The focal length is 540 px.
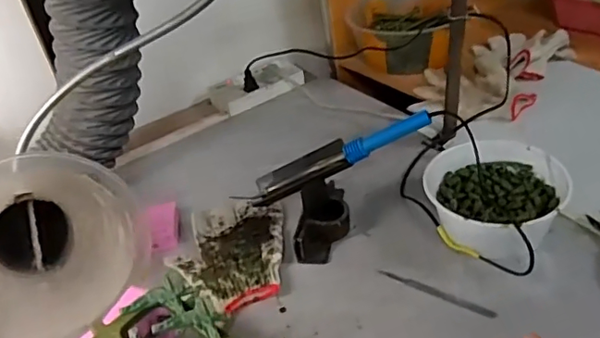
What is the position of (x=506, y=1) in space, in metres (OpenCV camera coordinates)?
(0.498, -0.404, 1.273)

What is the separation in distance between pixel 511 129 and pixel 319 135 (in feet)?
1.068

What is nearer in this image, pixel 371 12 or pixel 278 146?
pixel 278 146

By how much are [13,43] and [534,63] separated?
86.9 centimetres

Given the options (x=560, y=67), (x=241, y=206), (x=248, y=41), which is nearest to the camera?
(x=241, y=206)

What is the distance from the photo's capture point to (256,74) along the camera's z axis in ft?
3.548

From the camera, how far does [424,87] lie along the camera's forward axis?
0.927m

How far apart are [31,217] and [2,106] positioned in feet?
1.026

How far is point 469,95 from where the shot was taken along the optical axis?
35.34 inches

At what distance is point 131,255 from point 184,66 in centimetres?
51.8

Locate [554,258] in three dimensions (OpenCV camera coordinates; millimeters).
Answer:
(300, 106, 622)

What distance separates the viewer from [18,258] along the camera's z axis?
704 mm

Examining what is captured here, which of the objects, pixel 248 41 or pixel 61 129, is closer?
pixel 61 129

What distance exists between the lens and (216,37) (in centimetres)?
107.7

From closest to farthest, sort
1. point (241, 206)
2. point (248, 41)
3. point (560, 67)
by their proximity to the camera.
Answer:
point (241, 206) → point (560, 67) → point (248, 41)

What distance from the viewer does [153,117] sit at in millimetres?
1069

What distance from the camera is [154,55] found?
40.66 inches

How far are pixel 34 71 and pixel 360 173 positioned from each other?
0.548m

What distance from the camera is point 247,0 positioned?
41.64 inches

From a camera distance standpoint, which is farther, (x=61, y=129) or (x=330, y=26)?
(x=330, y=26)

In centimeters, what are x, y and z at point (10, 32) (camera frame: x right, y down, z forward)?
(-45.0, -21.2, 86.5)

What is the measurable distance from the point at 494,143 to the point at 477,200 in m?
0.095

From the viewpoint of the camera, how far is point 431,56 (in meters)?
0.980
